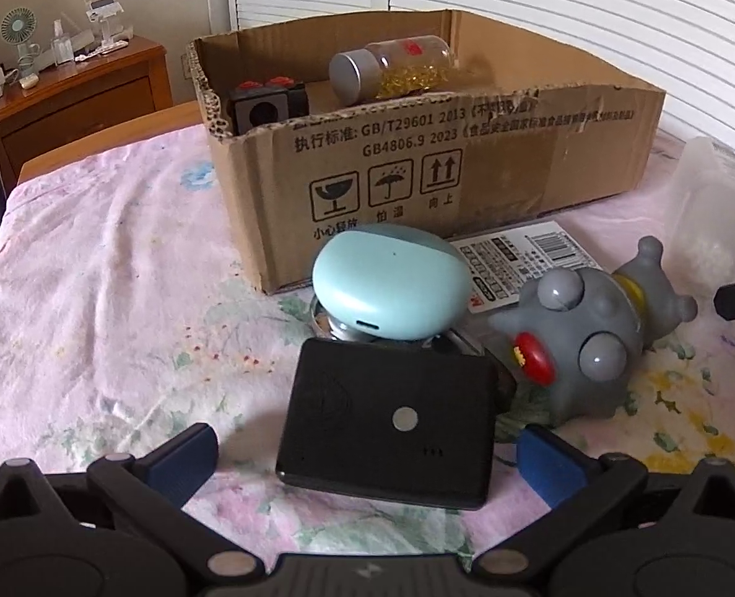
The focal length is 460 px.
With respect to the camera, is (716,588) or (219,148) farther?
(219,148)

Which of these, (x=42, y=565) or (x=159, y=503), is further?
(x=159, y=503)

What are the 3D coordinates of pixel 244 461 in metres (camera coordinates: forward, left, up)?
(0.146, 0.042, -0.055)

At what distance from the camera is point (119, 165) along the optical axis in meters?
0.301

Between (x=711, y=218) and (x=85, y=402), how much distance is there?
29.8 cm

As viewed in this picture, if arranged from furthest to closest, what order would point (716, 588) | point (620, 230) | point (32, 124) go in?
1. point (32, 124)
2. point (620, 230)
3. point (716, 588)

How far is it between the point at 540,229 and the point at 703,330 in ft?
0.333

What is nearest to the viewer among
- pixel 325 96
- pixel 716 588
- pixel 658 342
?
pixel 716 588

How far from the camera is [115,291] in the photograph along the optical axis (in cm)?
20.6

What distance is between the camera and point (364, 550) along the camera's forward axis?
125 millimetres

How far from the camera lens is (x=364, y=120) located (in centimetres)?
16.0

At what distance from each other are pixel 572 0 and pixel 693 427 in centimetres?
56.8

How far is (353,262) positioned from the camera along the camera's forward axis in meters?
0.166

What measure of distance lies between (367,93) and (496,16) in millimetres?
431

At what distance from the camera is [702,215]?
183 mm

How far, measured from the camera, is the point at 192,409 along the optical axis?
0.160m

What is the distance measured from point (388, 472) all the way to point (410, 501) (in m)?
0.012

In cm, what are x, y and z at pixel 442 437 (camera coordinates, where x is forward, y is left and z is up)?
(13.7, -2.3, -4.3)

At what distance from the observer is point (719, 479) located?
7.0 centimetres

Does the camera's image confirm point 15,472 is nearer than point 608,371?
Yes

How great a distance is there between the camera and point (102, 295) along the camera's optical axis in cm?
20.2

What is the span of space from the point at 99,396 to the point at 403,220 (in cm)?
15.0

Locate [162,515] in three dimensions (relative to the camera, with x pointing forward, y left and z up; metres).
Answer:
(0.069, 0.036, -0.038)
